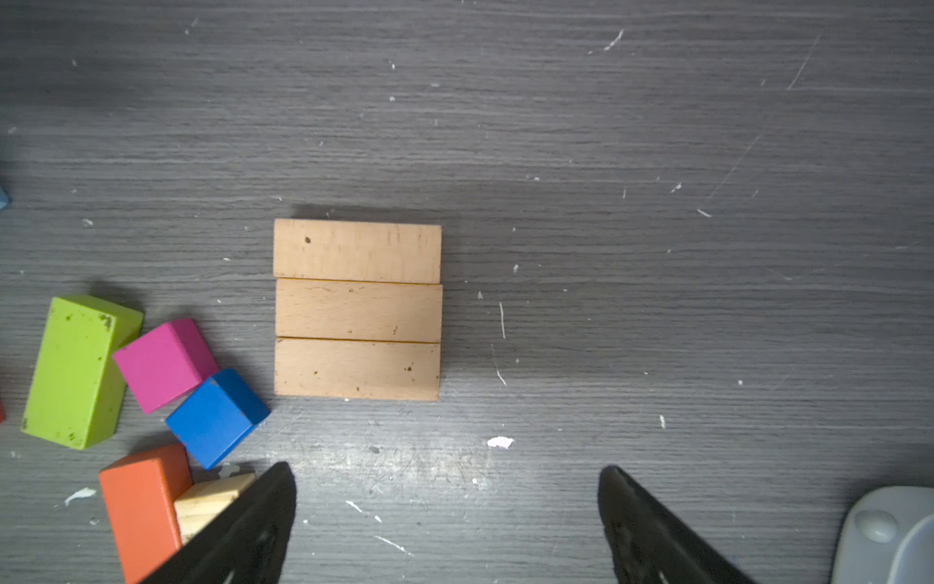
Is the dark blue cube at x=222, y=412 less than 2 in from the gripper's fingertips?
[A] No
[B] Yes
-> [A] No
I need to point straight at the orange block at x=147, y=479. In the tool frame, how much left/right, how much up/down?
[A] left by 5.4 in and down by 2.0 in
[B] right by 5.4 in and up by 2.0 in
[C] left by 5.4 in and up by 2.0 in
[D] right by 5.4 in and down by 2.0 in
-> [A] left by 5.4 in and down by 2.0 in
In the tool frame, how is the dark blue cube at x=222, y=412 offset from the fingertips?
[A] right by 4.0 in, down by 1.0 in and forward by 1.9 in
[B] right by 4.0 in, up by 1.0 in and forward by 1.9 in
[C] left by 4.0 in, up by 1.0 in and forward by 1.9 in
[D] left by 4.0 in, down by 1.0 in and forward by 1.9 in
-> [D] left by 4.0 in, down by 1.0 in and forward by 1.9 in
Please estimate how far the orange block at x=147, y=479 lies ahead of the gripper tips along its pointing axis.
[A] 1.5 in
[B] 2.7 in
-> [A] 1.5 in
